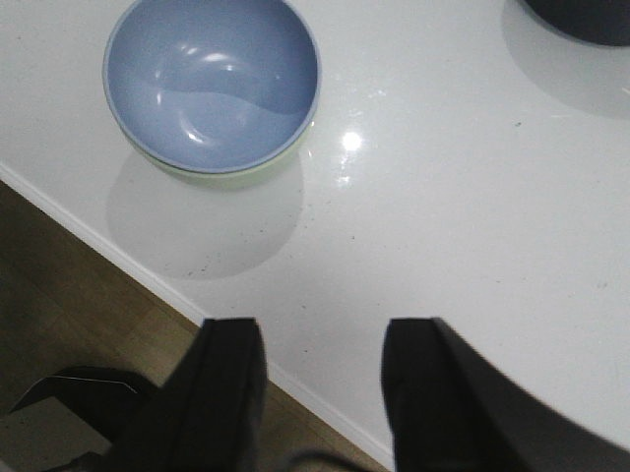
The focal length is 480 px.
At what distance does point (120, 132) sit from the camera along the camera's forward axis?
37.4cm

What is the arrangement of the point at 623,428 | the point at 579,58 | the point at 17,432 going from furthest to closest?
the point at 17,432 → the point at 579,58 → the point at 623,428

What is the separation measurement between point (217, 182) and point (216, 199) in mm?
50

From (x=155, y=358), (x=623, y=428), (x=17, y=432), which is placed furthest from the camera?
(x=155, y=358)

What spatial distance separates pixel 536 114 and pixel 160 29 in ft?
0.97

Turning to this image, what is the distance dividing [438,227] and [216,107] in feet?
0.61

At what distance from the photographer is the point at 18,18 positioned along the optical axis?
41.0 centimetres

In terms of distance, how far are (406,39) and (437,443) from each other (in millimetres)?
402

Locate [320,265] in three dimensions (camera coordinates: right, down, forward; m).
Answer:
(0.006, 0.029, 0.339)

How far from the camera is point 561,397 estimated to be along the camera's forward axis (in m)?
0.31

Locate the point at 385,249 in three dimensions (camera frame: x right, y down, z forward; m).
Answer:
(0.053, 0.018, 0.346)

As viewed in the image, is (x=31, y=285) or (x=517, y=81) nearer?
(x=517, y=81)

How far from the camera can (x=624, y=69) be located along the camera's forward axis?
42.2cm

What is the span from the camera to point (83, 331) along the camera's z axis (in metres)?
1.03

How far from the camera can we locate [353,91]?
399 millimetres

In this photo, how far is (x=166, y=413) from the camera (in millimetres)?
82

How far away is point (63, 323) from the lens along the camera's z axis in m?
1.03

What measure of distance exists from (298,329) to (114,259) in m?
0.14

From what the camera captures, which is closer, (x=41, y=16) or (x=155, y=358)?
(x=41, y=16)

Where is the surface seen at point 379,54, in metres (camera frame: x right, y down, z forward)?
(0.058, -0.145, 0.415)

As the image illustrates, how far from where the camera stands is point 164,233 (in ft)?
1.12

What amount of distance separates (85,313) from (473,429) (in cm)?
109.9

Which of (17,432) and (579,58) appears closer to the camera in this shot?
(579,58)
